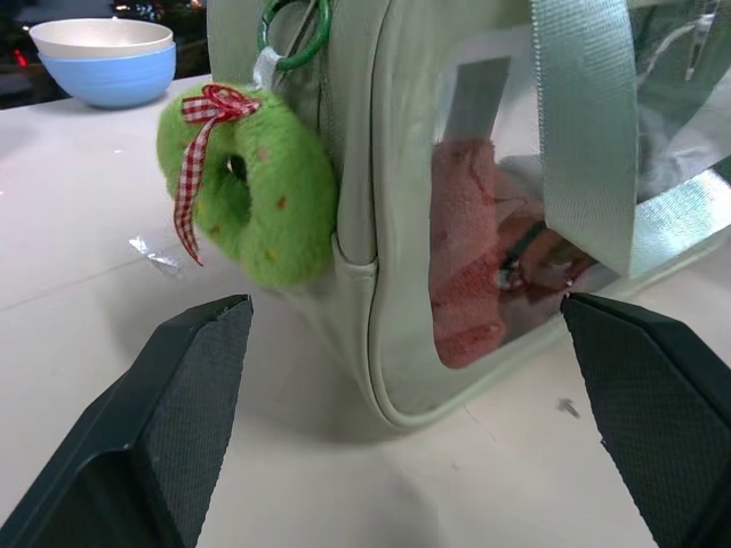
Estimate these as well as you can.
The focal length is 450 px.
distance from camera to pixel (306,256) (centimetres):
12
pixel (708,512) distance to camera (centimetres):
6
pixel (384,530) distance from viewpoint (centimetres):
13
range delta pixel (22,249) minus pixel (342,193) (centimetres):
16
